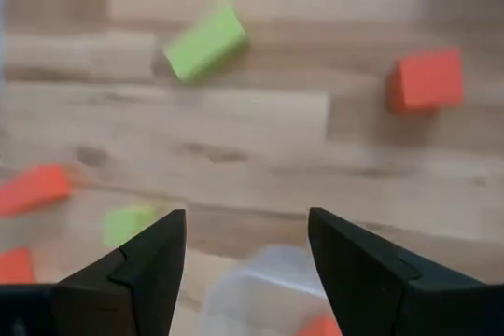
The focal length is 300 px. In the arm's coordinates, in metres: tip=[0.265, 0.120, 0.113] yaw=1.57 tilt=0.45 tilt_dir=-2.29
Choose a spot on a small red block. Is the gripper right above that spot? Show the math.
Small red block: at (12, 267)
Spot straight below the gripper: (294, 181)
Error right in the picture ≈ -0.260 m
Error up in the picture ≈ -0.089 m
Picture right, in the arm's axes = (cos(yaw), sin(yaw)) = (cos(1.57), sin(1.57)) = (0.001, 1.000)
Picture up, in the arm's axes = (-sin(yaw), cos(yaw)) = (-1.000, 0.001)
Move = error right · picture right + error up · picture up = -0.260 · (0.001, 1.000) + (-0.089) · (-1.000, 0.001) = (0.089, -0.260) m
New position = tip + move = (0.265, 0.120) + (0.089, -0.260) = (0.354, -0.140) m
Distance to move = √(0.089² + (-0.260)²) = 0.275 m
Lined up (within 0.02 m)? 0.275 ≥ 0.02, so no
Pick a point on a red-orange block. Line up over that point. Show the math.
Red-orange block: at (427, 77)
Spot straight below the gripper: (294, 181)
Error right in the picture ≈ 0.077 m
Error up in the picture ≈ 0.065 m
Picture right, in the arm's axes = (cos(yaw), sin(yaw)) = (cos(1.57), sin(1.57)) = (0.001, 1.000)
Picture up, in the arm's axes = (-sin(yaw), cos(yaw)) = (-1.000, 0.001)
Move = error right · picture right + error up · picture up = 0.077 · (0.001, 1.000) + 0.065 · (-1.000, 0.001) = (-0.065, 0.077) m
New position = tip + move = (0.265, 0.120) + (-0.065, 0.077) = (0.200, 0.197) m
Distance to move = √((-0.065)² + 0.077²) = 0.101 m
Already lined up (within 0.02 m)? 0.101 ≥ 0.02, so no
